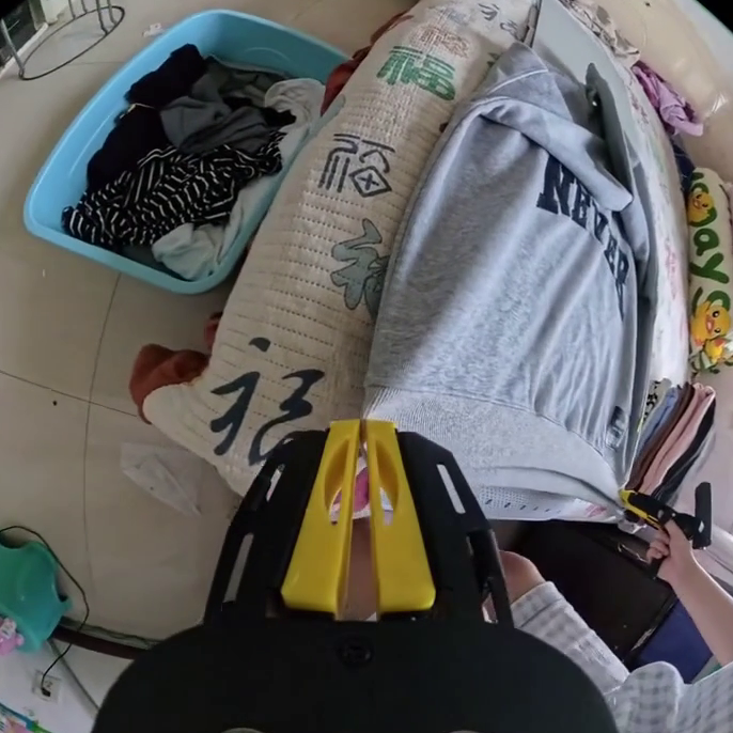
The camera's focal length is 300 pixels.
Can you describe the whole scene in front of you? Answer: A garment with dark lettering is laid out on a bed, on top of a patterned cover with large Chinese characters. A tub of clothes sits on the tiled floor to the left, and a small stack of folded fabric is at the right. A person in a checked sleeve is holding another gripper near the lower right.
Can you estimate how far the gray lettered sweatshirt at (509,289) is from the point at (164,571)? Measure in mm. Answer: 1002
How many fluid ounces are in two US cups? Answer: 16 fluid ounces
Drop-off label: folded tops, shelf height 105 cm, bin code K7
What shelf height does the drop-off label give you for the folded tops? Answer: The label gives a shelf height of 105 cm.
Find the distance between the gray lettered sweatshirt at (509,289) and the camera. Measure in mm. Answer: 270
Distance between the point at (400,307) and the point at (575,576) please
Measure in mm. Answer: 1348
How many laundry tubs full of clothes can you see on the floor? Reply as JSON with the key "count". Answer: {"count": 1}
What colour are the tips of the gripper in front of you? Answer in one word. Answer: Yellow
